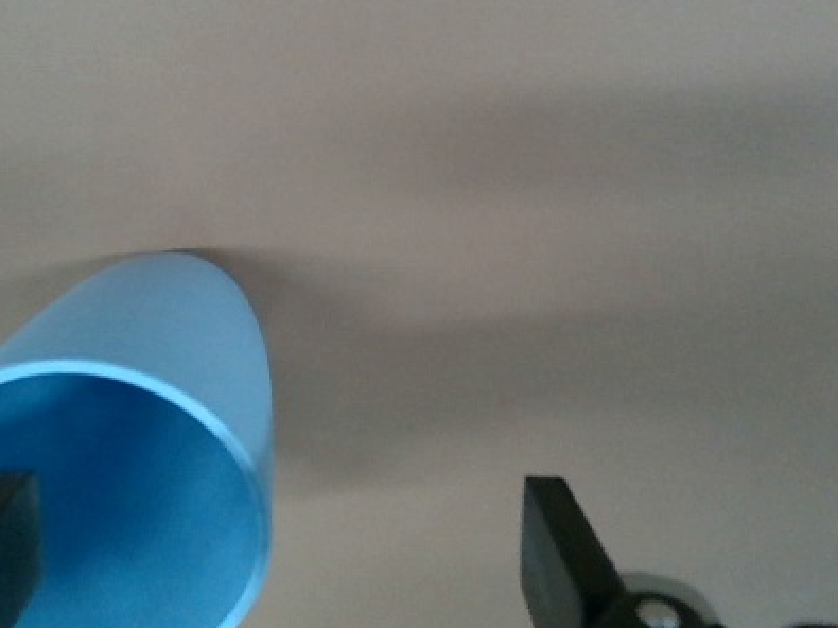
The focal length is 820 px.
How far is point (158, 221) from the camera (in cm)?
25.8
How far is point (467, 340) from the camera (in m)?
0.27
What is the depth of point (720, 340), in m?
0.27
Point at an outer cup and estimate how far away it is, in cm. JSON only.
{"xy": [151, 590], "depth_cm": 19.5}
